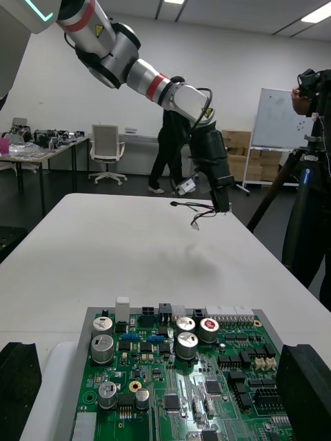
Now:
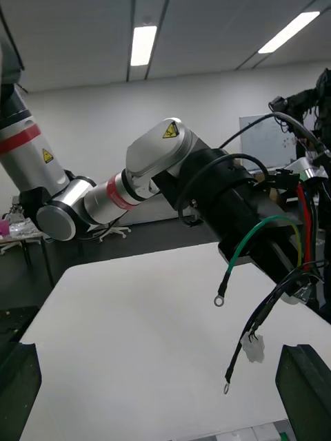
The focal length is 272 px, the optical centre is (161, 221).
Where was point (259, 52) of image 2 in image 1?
[302, 20]
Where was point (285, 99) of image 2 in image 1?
[318, 72]
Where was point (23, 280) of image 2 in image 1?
[14, 204]
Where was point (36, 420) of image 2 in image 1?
[38, 299]
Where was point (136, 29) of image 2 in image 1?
out of view
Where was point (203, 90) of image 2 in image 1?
[233, 50]
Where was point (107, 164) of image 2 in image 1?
[116, 106]
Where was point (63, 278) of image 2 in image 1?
[63, 200]
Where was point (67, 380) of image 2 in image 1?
[65, 277]
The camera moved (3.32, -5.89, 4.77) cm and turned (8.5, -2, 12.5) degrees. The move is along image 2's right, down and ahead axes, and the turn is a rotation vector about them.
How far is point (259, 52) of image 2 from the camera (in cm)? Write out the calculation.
Match in image 1: (302, 20)
Lens distortion: small
Corrected for the turn = (302, 20) rotated by (-8.5, 2, -12.5) degrees = (261, 50)
Parallax in x = 261 - 259 = 2 px, too small to triangulate
Depth ≈ 445.6 cm
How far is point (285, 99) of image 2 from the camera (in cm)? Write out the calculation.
Match in image 1: (318, 72)
Lens distortion: small
Corrected for the turn = (318, 72) rotated by (-8.5, 2, -12.5) degrees = (289, 90)
Parallax in y = 90 - 99 = -9 px, too small to triangulate
Depth ≈ 99.0 cm
